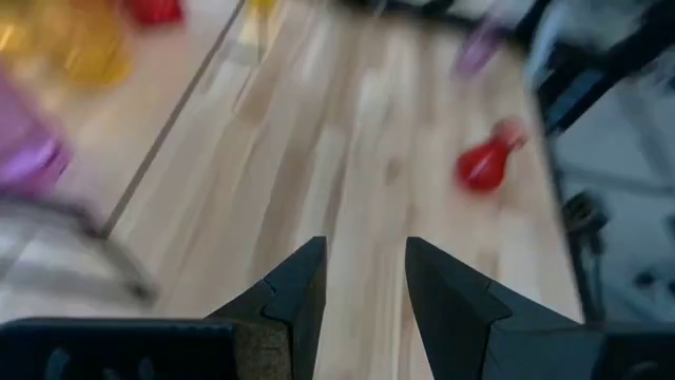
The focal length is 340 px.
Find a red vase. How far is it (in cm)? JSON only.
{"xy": [481, 162], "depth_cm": 45.3}
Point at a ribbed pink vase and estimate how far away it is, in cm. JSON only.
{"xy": [34, 151], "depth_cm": 21.8}
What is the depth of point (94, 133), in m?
0.261
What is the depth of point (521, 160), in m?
0.541
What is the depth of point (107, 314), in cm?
32.6
